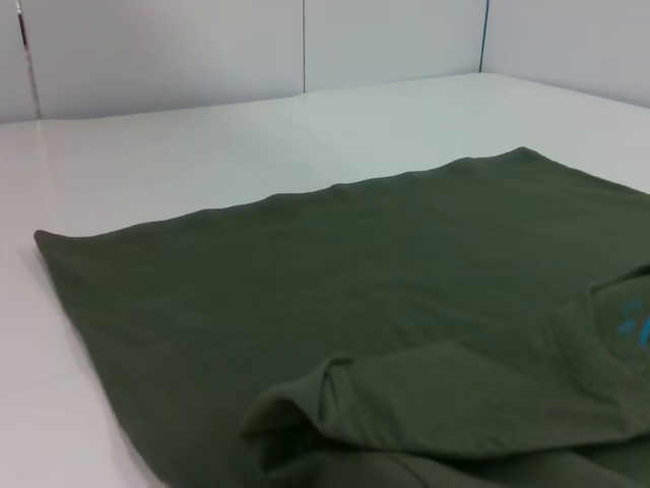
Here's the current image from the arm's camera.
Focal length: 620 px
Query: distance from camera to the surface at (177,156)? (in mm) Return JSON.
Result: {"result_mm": 704}
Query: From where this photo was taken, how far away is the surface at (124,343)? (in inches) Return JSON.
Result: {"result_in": 14.4}
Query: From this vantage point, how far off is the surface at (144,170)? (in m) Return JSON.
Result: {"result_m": 0.658}
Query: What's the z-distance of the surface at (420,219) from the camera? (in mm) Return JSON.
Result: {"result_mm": 535}
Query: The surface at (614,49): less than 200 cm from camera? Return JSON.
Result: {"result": true}
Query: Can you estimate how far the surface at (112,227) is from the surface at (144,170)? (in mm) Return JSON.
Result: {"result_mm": 153}
